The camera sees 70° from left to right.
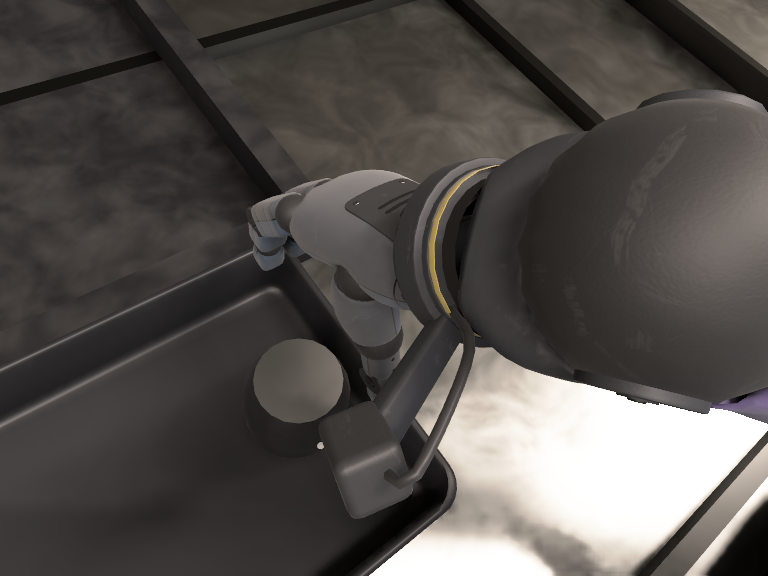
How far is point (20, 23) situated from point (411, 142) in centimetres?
38.9

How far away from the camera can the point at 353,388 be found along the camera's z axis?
40.8 cm

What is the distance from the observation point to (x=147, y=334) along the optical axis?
1.276 feet

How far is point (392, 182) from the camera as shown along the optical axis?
23.8cm

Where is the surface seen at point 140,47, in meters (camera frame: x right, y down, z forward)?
(-0.237, -0.234, 0.535)

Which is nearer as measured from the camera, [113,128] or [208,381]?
[208,381]

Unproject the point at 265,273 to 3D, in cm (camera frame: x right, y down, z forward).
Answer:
(-9.1, -1.1, 42.4)

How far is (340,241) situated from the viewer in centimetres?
22.0

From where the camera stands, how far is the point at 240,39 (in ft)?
1.864

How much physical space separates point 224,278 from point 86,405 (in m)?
0.125

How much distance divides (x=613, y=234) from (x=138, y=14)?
56.4cm

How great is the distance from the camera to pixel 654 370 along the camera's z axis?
0.113 metres

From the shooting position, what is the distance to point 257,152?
44.9 cm

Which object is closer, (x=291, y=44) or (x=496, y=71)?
(x=291, y=44)

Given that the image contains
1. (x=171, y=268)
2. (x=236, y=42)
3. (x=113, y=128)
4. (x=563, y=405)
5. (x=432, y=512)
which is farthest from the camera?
(x=236, y=42)

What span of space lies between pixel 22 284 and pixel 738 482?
0.548 m

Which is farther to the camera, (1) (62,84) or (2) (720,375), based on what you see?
(1) (62,84)

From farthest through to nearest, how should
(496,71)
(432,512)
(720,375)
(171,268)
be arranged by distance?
(496,71)
(171,268)
(432,512)
(720,375)

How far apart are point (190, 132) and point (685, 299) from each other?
0.474 metres

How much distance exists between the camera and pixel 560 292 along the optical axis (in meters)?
0.119

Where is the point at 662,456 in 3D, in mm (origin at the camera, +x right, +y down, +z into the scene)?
(220, 133, 434)

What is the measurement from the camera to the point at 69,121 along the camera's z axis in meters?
0.475

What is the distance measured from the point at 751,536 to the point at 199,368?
17.54 inches
